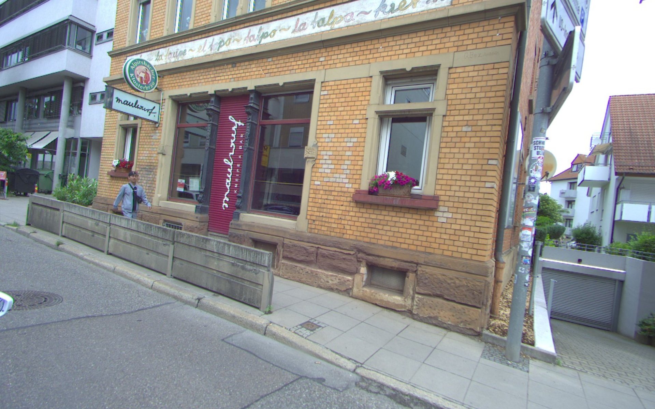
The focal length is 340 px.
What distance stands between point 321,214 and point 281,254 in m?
1.14

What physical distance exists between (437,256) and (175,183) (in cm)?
726

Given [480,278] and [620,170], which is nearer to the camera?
[480,278]

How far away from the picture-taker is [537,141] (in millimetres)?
4036

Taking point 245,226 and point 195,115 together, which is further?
point 195,115

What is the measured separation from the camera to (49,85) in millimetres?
22685

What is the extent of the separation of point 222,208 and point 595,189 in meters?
34.1

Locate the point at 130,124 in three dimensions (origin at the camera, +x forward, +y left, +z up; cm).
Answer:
(972, 572, 247)

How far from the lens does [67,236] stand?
768cm

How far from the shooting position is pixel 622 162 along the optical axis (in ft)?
68.9

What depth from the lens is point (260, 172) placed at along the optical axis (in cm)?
761

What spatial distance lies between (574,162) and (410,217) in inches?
2400

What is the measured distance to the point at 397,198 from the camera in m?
5.33

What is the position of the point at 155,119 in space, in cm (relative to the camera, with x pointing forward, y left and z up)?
(890, 459, 241)

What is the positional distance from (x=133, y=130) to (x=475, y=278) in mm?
10234

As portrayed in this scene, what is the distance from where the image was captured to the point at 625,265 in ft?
49.7

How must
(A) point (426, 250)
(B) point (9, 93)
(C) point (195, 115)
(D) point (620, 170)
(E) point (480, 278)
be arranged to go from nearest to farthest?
(E) point (480, 278)
(A) point (426, 250)
(C) point (195, 115)
(D) point (620, 170)
(B) point (9, 93)

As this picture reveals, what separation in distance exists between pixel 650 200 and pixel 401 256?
24.6 meters

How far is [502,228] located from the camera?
522 centimetres

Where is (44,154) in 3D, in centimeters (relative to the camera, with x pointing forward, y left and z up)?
(2322, 1960, 395)

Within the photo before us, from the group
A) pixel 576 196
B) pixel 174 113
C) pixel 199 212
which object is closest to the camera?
pixel 199 212

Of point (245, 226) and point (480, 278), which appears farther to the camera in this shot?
point (245, 226)

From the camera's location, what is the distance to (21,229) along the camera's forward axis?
8375mm
